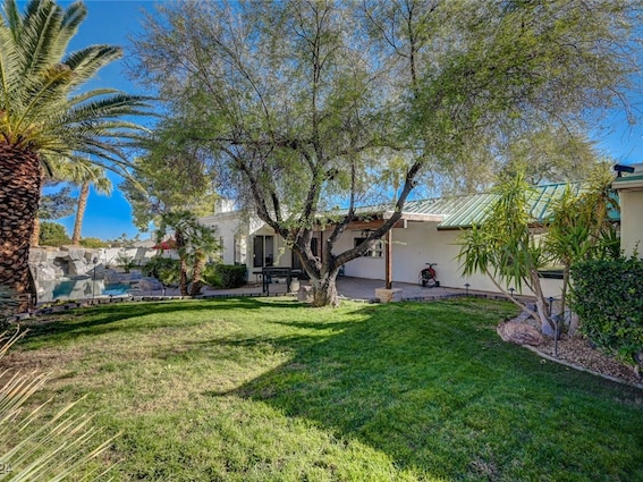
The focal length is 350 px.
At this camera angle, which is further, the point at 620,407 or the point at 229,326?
the point at 229,326

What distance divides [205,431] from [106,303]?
30.8ft

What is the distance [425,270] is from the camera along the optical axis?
15.8m

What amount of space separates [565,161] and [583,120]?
976mm

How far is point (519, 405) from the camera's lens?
14.0 feet

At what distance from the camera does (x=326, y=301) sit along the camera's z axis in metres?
10.7

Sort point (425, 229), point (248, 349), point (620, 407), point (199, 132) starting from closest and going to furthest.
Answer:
point (620, 407) → point (248, 349) → point (199, 132) → point (425, 229)

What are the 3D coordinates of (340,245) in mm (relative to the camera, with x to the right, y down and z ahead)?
(1078, 261, 19873)

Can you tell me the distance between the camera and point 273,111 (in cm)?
805

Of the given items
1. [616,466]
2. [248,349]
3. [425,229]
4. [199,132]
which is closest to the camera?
[616,466]

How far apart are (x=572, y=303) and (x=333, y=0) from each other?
766 centimetres

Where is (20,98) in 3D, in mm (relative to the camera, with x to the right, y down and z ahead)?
(-6469, -3072, 7252)

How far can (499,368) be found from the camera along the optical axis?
18.2 feet

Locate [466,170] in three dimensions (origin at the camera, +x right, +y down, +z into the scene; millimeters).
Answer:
(3562, -1731, 8659)

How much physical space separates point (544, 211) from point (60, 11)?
15.0 m

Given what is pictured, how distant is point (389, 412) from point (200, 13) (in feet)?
28.6

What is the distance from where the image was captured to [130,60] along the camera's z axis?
8.43 meters

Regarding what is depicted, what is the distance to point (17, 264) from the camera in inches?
326

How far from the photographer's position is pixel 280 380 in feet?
16.5

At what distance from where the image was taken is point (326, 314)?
31.3ft

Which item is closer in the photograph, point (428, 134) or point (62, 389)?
point (62, 389)

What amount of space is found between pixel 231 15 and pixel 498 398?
900cm

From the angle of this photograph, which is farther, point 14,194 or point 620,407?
point 14,194
